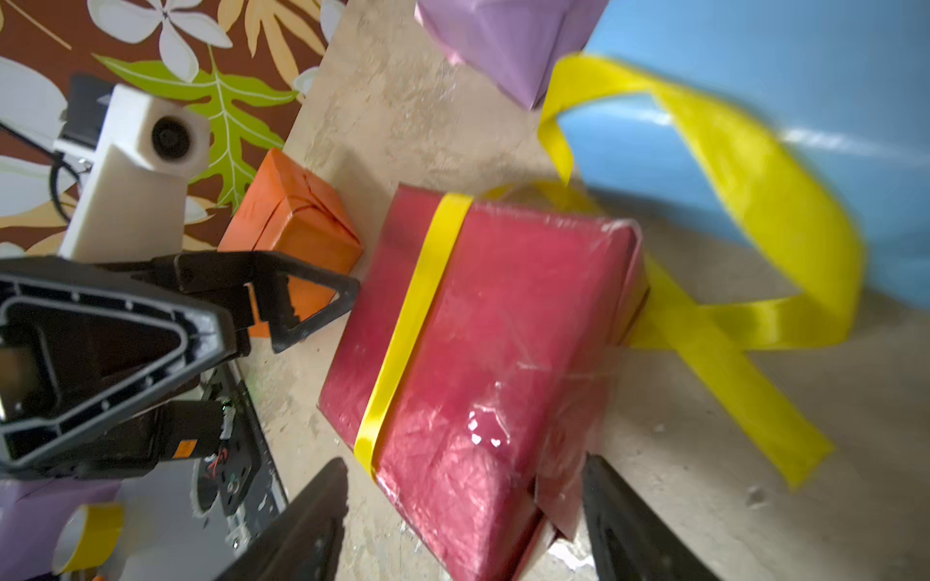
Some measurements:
Query: sideways move needed to align with the red box located at 492,426? Reply in plain English.
Result: The lateral move that lines the hand up with the red box located at 492,426 is 0.010 metres right.
Query: Give the sideways, vertical and forward/back distances from the fingertips to the yellow ribbon located at 453,204. Reply in plain English.
Result: To bring the fingertips to the yellow ribbon located at 453,204, the gripper must move 0.006 metres left, 0.052 metres up and 0.094 metres forward.
Query: How far forward is the red box located at 492,426, measured from the fingertips along where the gripper points? Reply in plain English.
Result: The gripper's remaining advance to be level with the red box located at 492,426 is 0.022 metres.
